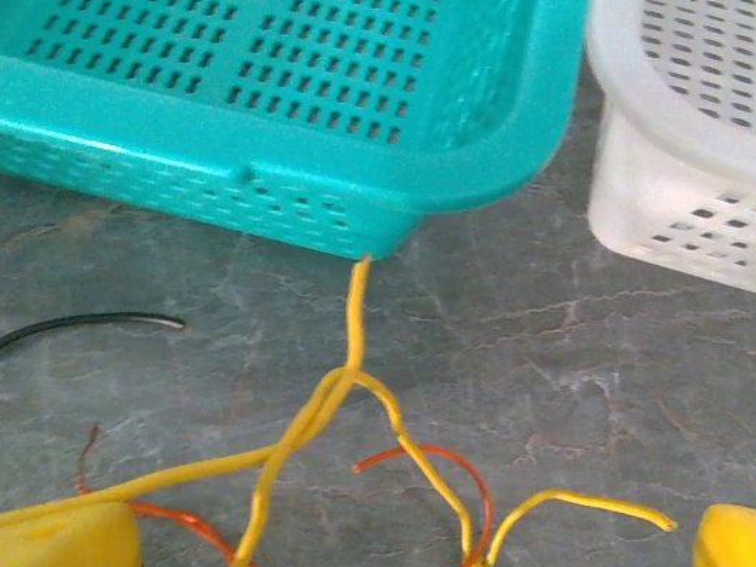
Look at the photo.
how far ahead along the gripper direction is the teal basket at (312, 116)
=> about 0.191 metres
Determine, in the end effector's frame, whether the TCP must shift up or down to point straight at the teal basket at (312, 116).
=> up
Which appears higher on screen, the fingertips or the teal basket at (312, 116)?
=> the teal basket at (312, 116)
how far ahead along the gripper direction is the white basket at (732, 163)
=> about 0.057 metres
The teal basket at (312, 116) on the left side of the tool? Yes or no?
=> yes
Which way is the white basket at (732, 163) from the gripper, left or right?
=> right
